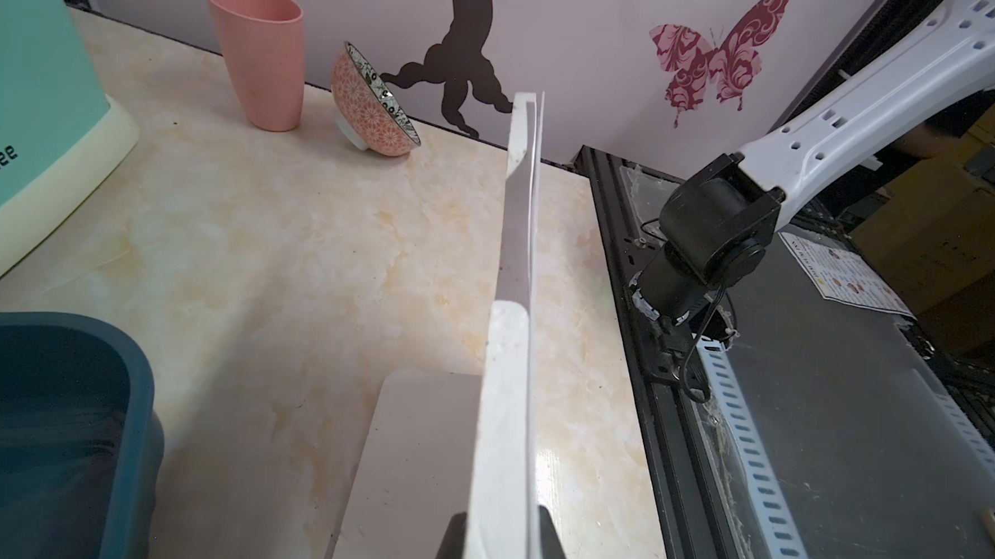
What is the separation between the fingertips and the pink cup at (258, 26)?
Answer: 17.4 inches
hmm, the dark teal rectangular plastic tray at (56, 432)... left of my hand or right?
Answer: left
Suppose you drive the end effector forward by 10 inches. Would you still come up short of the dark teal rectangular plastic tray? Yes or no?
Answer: no
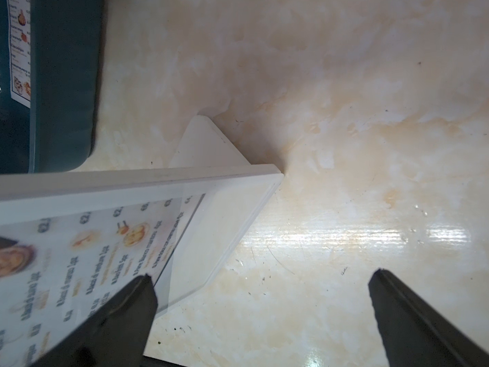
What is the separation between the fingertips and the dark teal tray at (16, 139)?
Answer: 17.7 inches
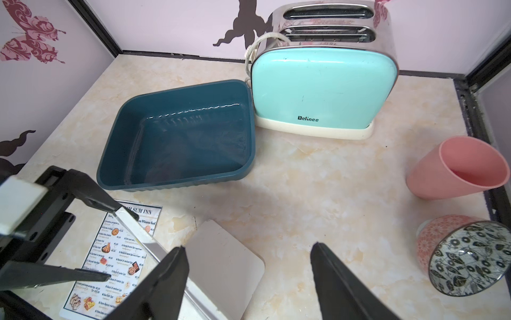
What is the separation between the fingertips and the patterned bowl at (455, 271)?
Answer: 15.5 inches
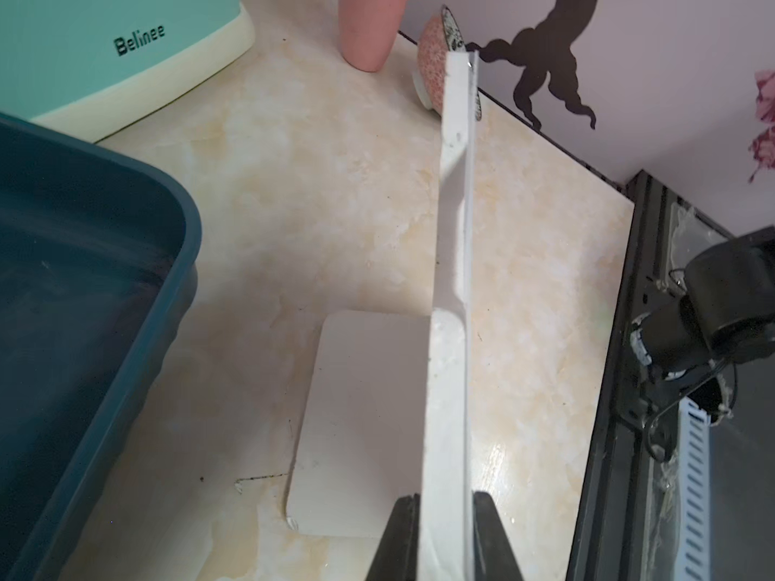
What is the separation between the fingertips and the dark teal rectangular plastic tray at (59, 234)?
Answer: 12.7 inches
